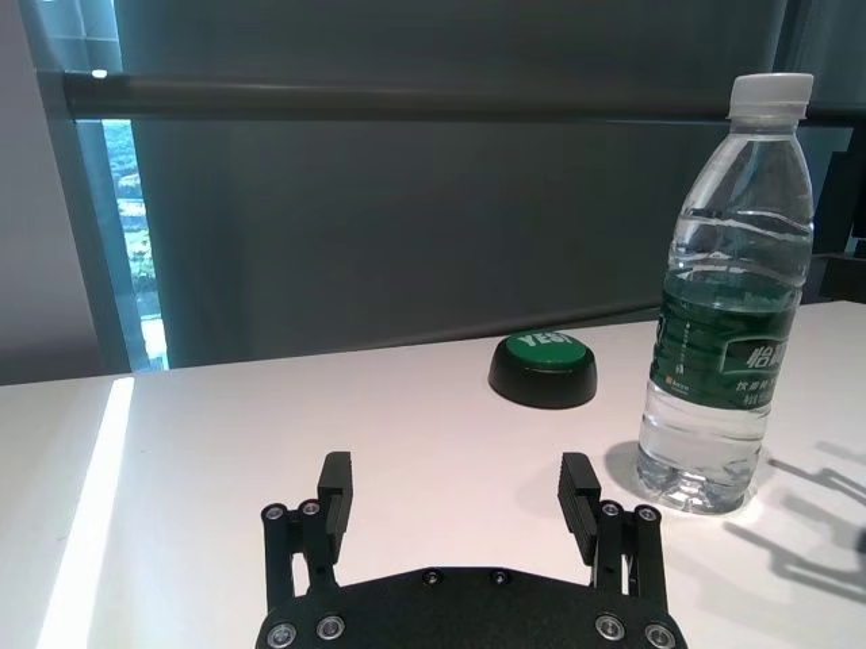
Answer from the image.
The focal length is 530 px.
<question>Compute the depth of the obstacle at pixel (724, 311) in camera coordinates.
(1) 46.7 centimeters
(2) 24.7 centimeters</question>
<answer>2</answer>
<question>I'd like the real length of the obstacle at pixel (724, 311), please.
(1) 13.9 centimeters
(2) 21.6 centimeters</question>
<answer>2</answer>
